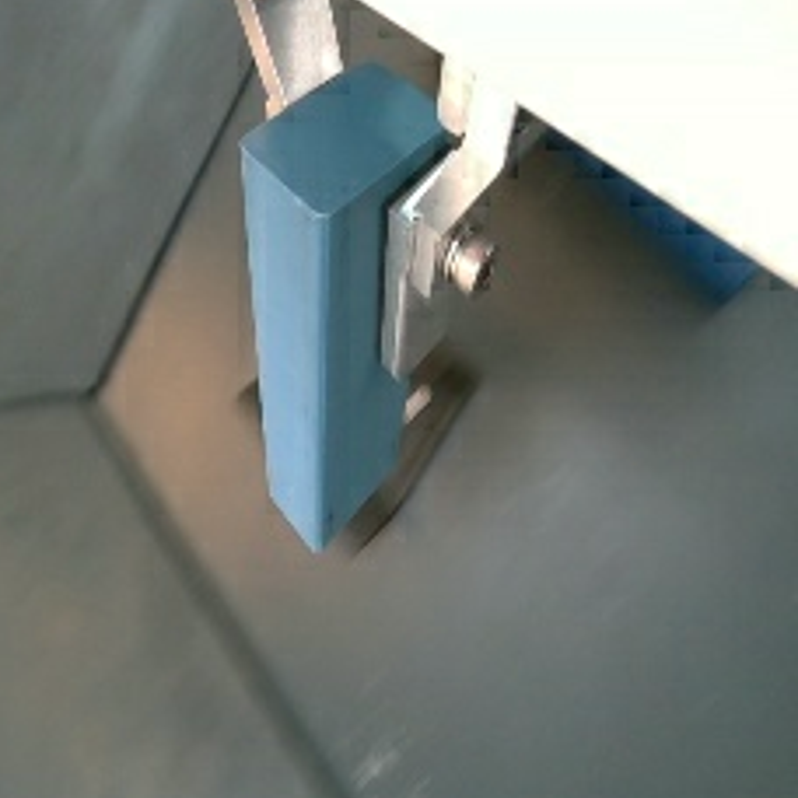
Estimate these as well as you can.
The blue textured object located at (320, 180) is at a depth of 11.0 cm.
